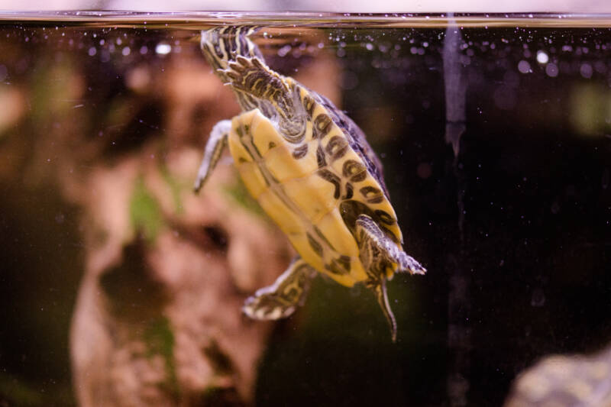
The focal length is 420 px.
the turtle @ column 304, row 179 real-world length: 7 in
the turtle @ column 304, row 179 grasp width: 3 in
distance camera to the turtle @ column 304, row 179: 8 in
